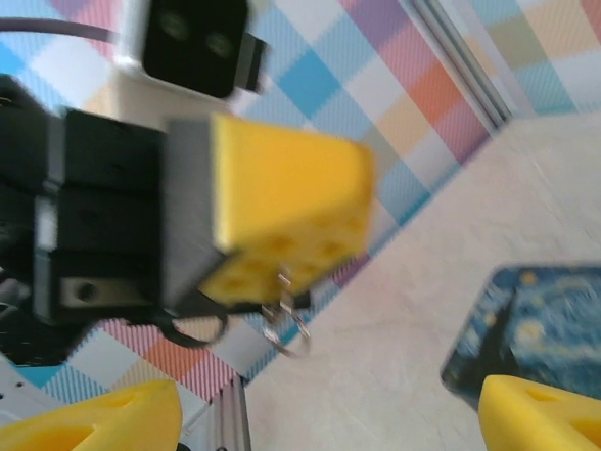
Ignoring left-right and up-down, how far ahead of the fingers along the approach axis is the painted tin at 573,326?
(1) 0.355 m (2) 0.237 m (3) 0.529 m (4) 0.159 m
(4)
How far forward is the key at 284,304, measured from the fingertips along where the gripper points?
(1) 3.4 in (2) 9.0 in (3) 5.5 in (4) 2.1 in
(4)
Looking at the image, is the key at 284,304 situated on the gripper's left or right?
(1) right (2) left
(2)
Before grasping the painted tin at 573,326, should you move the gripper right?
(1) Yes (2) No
(1)
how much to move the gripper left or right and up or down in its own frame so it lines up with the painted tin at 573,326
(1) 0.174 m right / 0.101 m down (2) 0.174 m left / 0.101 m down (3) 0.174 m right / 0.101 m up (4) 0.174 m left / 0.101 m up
(1)
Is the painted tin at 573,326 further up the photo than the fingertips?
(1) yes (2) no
(1)
